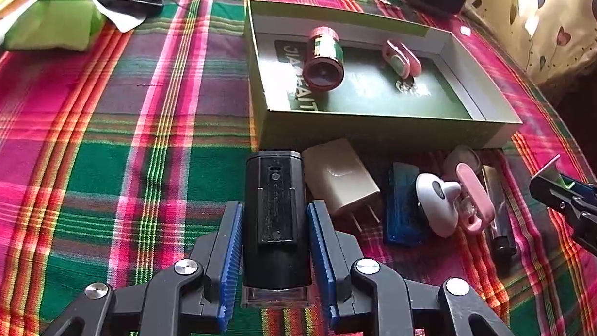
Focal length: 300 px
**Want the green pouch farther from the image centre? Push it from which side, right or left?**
right

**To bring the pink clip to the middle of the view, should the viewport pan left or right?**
right

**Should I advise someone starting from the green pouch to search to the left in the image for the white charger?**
no

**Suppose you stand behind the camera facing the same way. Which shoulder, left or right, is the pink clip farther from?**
left

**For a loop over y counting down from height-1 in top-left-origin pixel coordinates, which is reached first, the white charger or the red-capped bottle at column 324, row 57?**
the white charger

